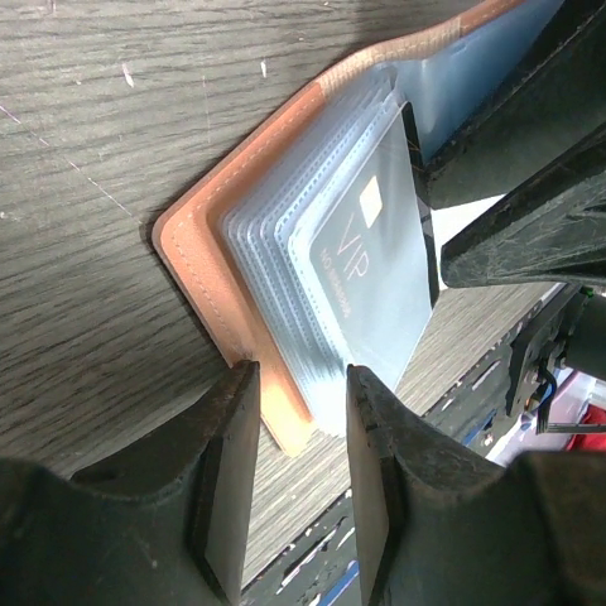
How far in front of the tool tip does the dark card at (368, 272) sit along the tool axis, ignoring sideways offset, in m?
Still 0.017 m.
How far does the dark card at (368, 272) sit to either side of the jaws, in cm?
About 1.8 cm right, I think.
